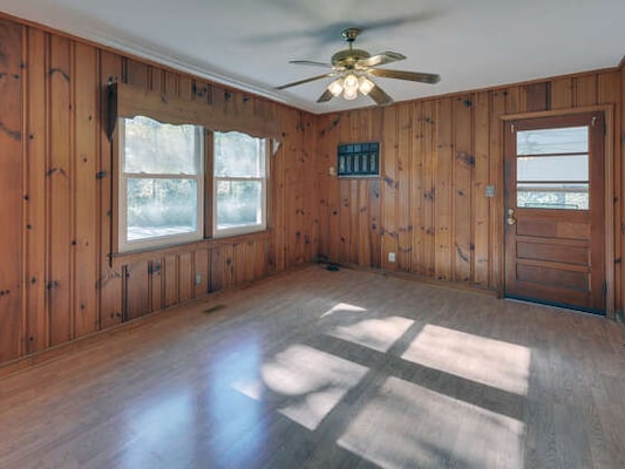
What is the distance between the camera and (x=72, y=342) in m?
2.97

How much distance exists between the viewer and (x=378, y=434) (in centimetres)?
204

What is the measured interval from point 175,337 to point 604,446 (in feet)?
9.73

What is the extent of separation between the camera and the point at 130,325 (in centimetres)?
343

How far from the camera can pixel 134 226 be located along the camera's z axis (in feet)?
11.7

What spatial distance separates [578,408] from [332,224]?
4.23 m

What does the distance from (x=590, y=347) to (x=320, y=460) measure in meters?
2.66

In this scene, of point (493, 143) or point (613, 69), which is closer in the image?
point (613, 69)

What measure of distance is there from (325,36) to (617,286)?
3716 millimetres

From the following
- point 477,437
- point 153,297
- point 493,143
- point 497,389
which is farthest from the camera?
point 493,143

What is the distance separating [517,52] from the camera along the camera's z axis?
3482 mm

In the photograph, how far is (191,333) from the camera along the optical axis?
11.0ft

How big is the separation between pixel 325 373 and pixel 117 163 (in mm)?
2534

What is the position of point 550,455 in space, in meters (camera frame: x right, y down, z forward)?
(1.16, 1.08, 1.92)

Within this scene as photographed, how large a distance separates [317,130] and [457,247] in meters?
2.83

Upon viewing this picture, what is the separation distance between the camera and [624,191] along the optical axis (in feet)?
12.5

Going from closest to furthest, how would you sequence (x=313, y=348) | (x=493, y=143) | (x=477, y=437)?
1. (x=477, y=437)
2. (x=313, y=348)
3. (x=493, y=143)

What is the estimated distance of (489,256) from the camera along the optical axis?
477 centimetres

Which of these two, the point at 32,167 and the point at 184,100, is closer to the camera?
the point at 32,167

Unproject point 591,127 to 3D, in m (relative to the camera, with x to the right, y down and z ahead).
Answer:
(2.86, -1.11, 4.06)

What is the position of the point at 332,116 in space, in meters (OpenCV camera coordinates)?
(0.30, -1.86, 6.00)

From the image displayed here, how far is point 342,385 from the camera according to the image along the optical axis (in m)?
2.53
